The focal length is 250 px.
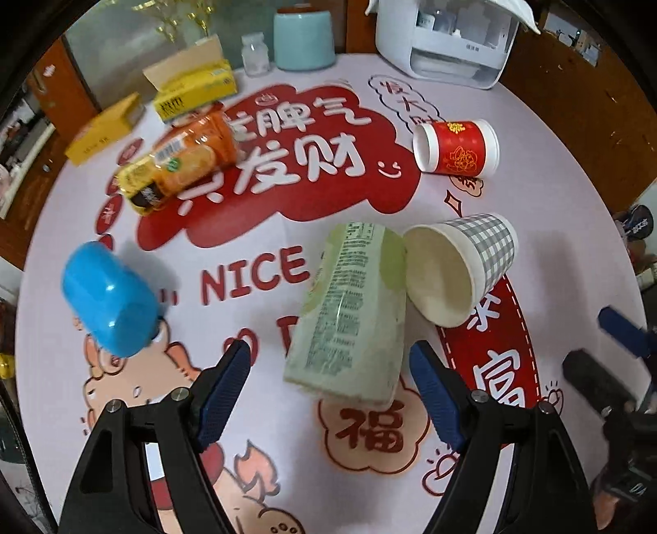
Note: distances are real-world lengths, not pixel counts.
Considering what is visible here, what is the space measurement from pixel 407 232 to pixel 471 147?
0.425 feet

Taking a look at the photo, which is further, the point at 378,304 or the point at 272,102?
the point at 272,102

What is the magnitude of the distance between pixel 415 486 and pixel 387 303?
15.1cm

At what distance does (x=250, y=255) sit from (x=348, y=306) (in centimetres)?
11.3

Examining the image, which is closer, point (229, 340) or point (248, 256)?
point (229, 340)

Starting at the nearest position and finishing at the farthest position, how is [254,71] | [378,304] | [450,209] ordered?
1. [378,304]
2. [450,209]
3. [254,71]

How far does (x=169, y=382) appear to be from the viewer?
16.3 cm

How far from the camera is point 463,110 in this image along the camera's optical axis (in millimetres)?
304

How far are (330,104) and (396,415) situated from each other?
0.364 meters

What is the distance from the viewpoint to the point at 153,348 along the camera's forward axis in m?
0.173

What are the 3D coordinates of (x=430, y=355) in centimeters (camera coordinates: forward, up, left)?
(9.7, -3.2, -4.4)

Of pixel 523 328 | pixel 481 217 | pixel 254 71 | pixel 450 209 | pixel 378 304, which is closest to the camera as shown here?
pixel 378 304

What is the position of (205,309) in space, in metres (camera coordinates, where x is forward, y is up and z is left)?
(0.186, -0.025, 0.098)

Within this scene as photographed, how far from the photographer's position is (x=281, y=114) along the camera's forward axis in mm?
280

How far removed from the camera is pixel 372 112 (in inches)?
11.14

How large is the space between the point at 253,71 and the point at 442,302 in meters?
0.478

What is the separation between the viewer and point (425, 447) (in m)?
0.148

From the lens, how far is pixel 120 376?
0.161m

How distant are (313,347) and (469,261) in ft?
0.319

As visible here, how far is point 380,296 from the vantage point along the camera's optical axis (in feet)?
0.425

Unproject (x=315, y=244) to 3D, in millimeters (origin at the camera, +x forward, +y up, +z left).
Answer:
(207, 28, 10)

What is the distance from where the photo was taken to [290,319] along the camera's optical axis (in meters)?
0.184
